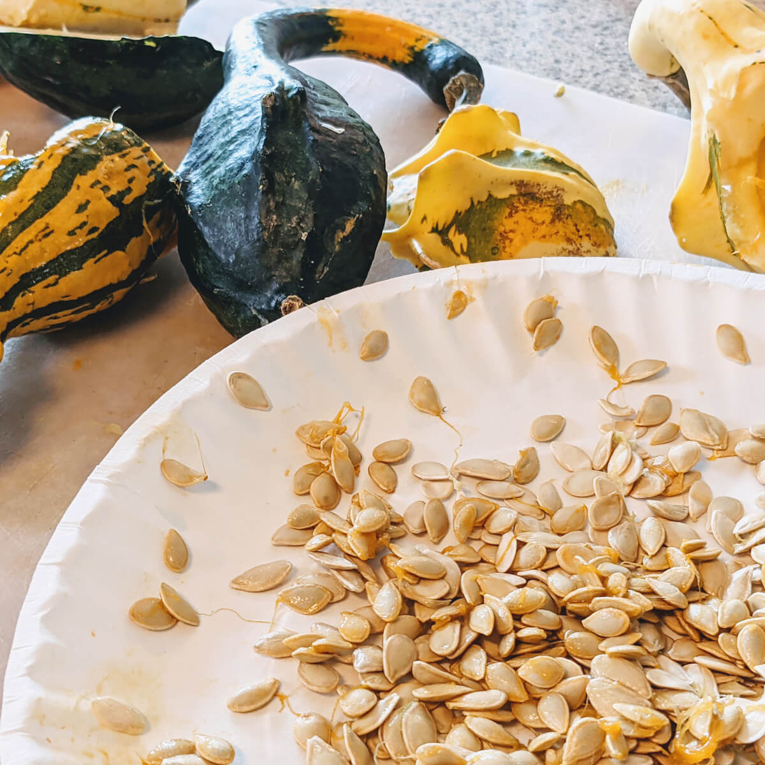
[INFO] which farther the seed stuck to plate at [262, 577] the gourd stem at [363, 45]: the gourd stem
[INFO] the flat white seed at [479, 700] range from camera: 27 cm
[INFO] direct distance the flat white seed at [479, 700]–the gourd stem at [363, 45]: 27 cm
